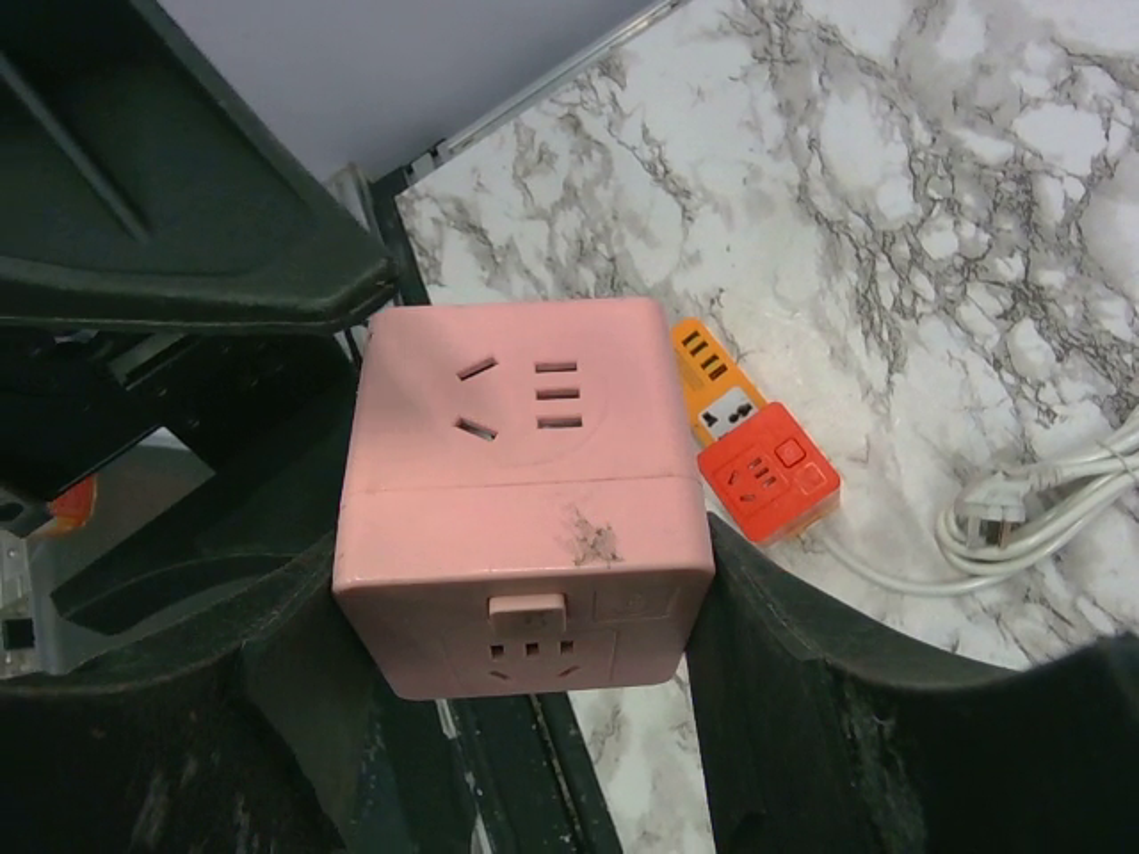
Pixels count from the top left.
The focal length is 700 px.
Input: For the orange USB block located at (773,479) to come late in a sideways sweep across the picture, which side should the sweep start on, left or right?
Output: left
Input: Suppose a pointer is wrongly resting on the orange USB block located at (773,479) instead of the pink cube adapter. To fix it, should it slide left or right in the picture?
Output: left
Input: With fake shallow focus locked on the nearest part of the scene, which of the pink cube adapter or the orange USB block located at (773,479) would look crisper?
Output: the pink cube adapter
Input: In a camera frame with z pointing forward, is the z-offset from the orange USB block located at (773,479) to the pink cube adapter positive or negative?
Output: negative
